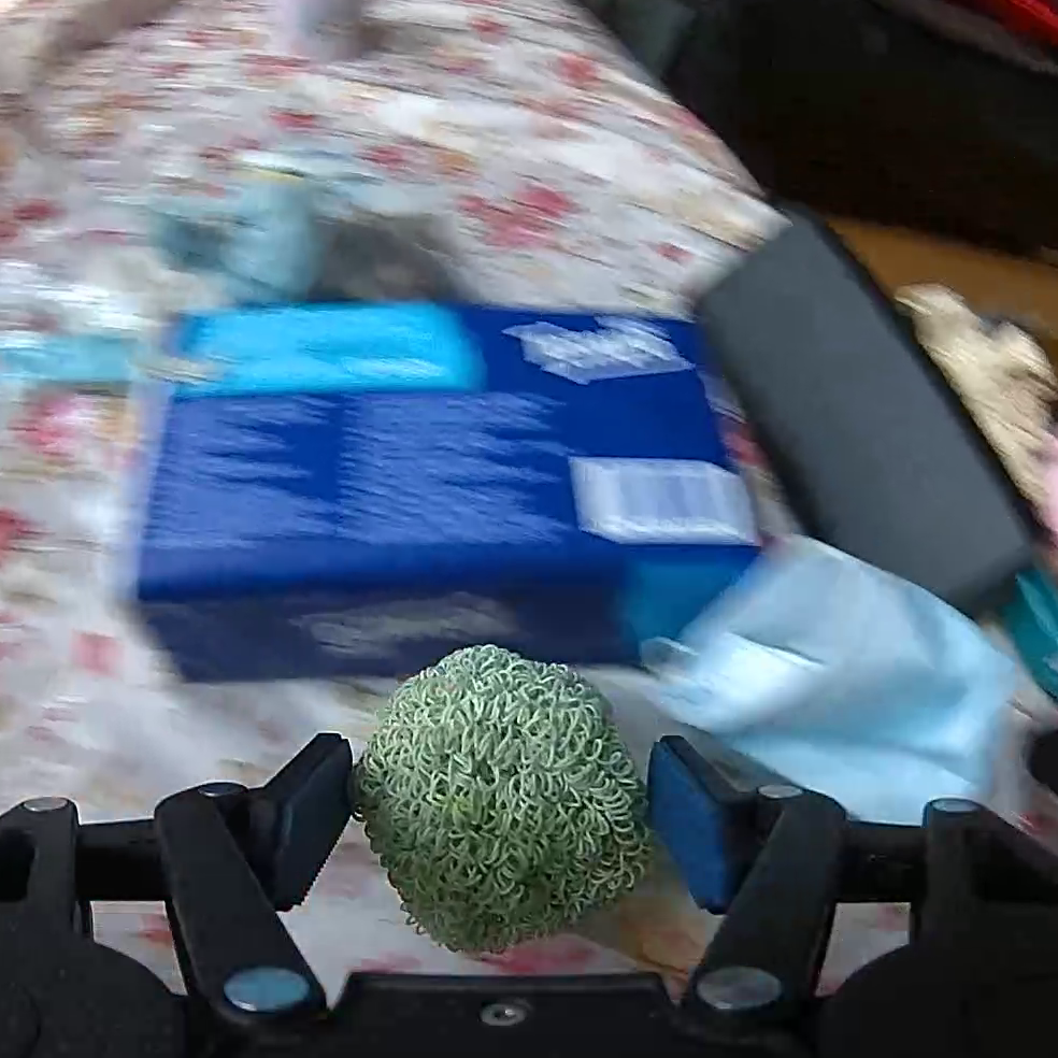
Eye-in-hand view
### Please report the distance between the lens and the fuzzy green ball. No need to be exact. Write numbers in words.
one hundred twenty-six millimetres

### what depth is the blue box at
No need to be exact. Write numbers in words.
one hundred seventy-seven millimetres

### From the camera, how far is the light blue cloth at 824,668? No need to be exact. Write numbers in words.
one hundred forty-nine millimetres

### Give me the width of the fuzzy green ball, please. No need to be exact. Write numbers in words.
forty-six millimetres

### Between the light blue cloth at 824,668 and the blue box at 370,488, what's the distance? No need to be exact. Write numbers in words.
one hundred four millimetres

